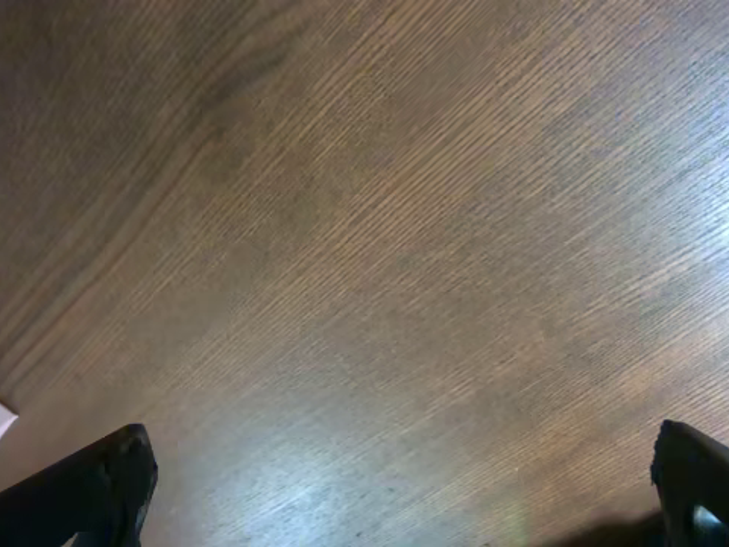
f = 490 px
Question: Any idea how far the spot at x=593, y=187 is from the spot at x=20, y=29? In inches, please.
Answer: Approximately 10.6 inches.

Question: how far is the spot at x=665, y=368 from the spot at x=306, y=283 in real life
In inches, please.
Answer: Approximately 7.3 inches.

Question: Is it the spot at x=306, y=283 or the spot at x=593, y=187 that's closer to the camera?
Answer: The spot at x=593, y=187.

